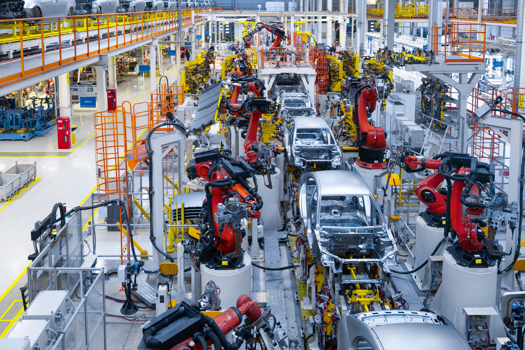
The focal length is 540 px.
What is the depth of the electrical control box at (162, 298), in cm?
625.0
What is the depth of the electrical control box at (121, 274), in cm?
696.9
